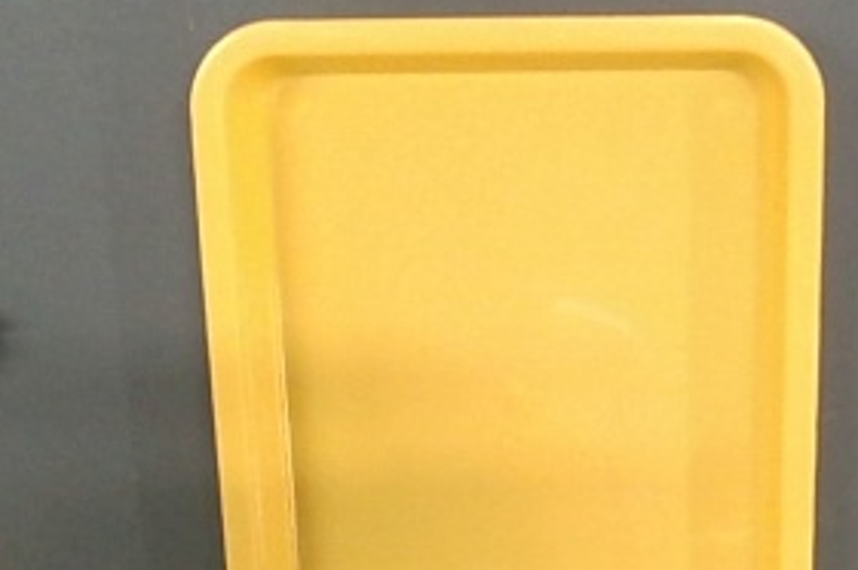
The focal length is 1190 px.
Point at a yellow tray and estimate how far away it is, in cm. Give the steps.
Location: (510, 249)
Edges: (212, 380), (813, 380)
Span in the image = 813 - 212 = 601 px
Real span ~ 26.3 cm
Depth = focal length * real span / span in the image = 1190 * 26.3 / 601 = 52.1 cm
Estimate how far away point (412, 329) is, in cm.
54.3
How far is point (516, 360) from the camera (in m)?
0.545
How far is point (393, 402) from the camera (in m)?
0.551
